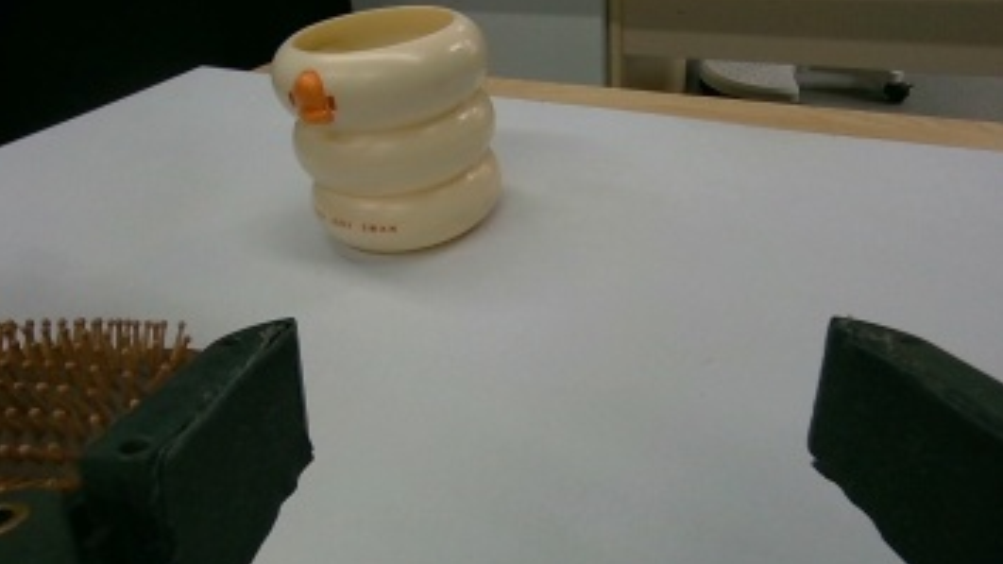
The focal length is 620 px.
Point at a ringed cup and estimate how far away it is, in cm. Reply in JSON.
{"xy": [389, 120], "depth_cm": 26.8}
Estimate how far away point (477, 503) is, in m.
0.196
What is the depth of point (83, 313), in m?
0.304
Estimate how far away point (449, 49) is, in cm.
27.0
